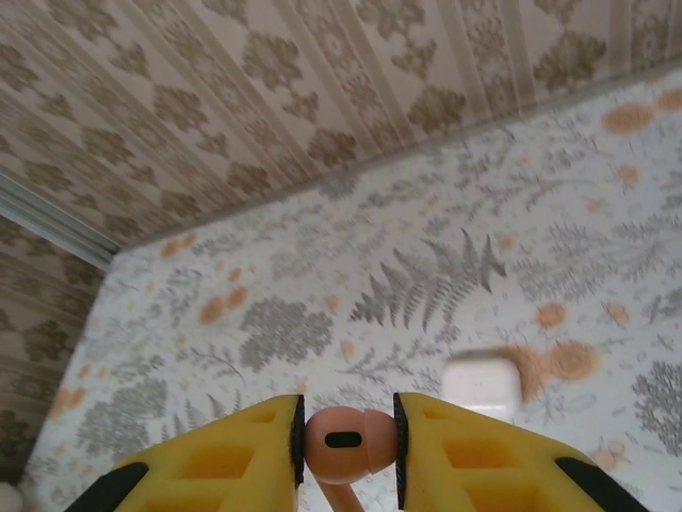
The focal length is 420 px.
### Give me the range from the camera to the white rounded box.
30.6 centimetres

